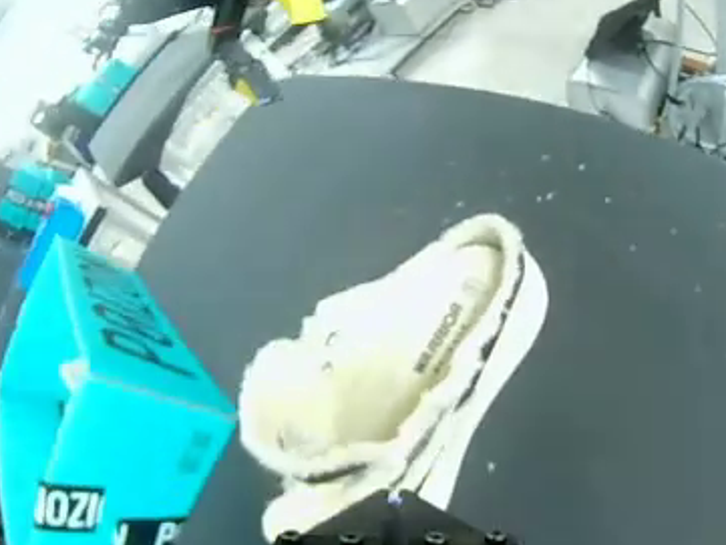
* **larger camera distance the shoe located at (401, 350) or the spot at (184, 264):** the spot at (184, 264)
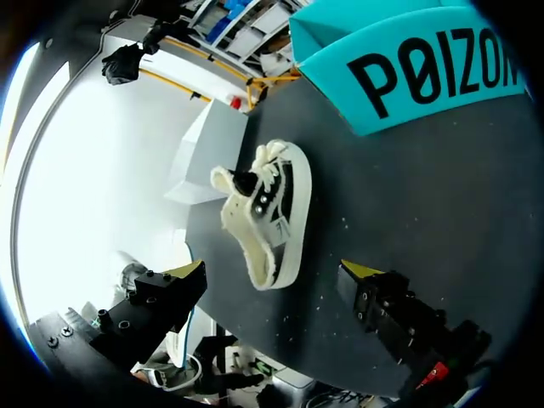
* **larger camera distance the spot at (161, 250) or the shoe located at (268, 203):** the spot at (161, 250)
